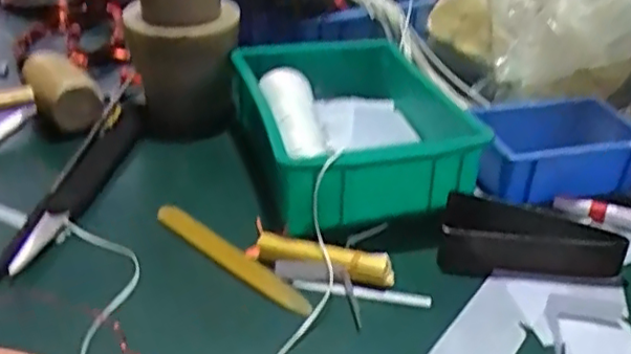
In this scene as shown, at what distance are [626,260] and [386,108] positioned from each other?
267mm

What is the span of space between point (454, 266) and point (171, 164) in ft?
0.88

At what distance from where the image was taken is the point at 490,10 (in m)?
0.70

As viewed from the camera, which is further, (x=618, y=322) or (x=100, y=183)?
(x=100, y=183)

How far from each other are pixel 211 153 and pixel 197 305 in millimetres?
140

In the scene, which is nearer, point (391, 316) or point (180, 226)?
point (391, 316)

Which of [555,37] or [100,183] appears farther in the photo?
[555,37]

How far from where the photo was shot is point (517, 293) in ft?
1.54

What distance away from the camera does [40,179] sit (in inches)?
26.63

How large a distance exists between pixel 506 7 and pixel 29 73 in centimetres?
46.8

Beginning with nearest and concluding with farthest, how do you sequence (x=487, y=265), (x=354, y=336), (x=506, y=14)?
1. (x=354, y=336)
2. (x=487, y=265)
3. (x=506, y=14)

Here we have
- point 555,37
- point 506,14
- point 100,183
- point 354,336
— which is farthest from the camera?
point 506,14

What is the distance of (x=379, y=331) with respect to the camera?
0.43m

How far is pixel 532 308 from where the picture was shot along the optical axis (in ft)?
1.49

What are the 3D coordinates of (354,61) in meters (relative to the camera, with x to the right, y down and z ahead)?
(0.040, -0.117, 0.676)

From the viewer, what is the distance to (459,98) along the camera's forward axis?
2.385 ft

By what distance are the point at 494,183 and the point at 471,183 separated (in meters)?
0.03

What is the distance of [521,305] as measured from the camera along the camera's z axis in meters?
0.46

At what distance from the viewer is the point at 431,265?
497mm

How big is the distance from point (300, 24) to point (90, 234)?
316 millimetres

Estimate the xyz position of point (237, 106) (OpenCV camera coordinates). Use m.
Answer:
(-0.078, -0.071, 0.671)

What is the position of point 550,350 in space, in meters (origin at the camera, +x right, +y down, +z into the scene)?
(0.151, 0.111, 0.428)

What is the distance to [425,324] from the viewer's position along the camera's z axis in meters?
0.44
